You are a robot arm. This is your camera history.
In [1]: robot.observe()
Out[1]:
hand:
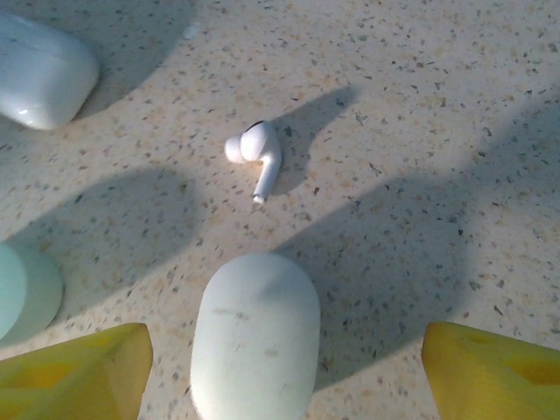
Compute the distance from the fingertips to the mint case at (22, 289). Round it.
4 inches

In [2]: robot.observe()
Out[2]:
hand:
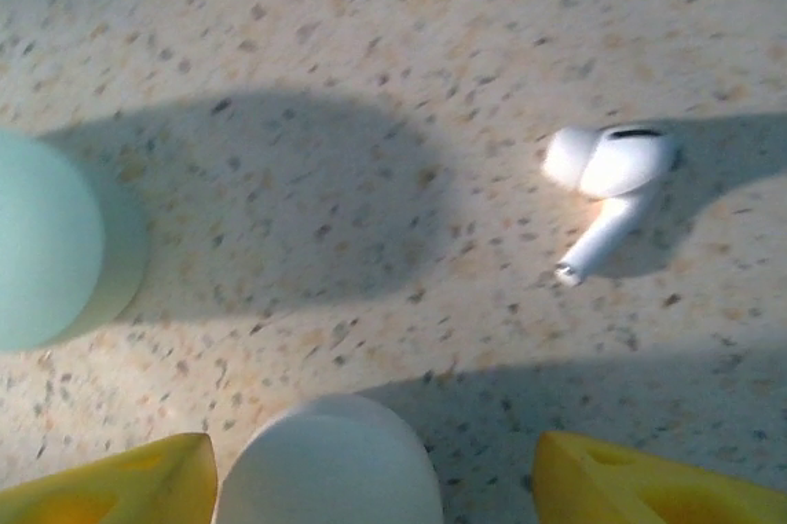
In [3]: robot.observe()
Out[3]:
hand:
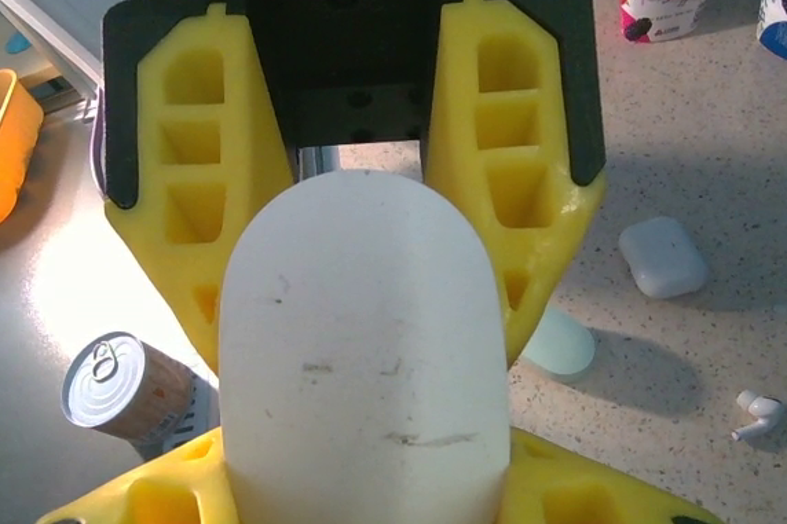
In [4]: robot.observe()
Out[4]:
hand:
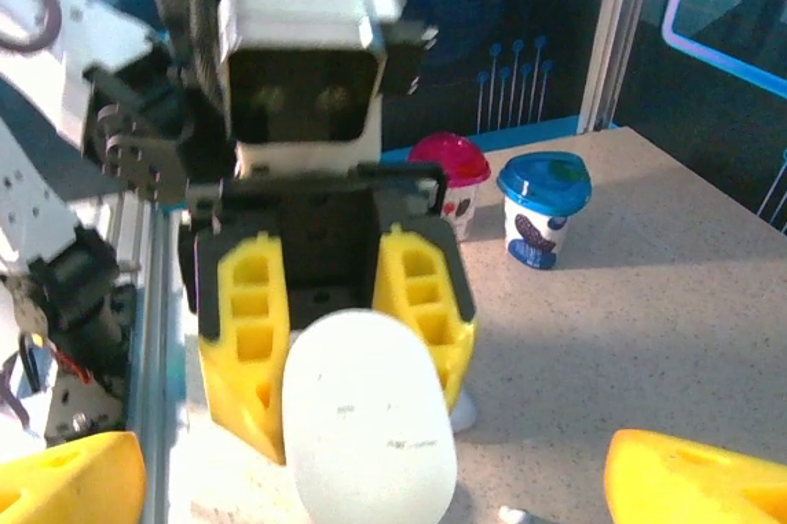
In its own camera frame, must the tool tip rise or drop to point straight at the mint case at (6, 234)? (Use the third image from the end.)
up

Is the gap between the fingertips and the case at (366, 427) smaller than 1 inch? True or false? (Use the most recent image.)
false

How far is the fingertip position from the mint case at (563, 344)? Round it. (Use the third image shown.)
11 inches

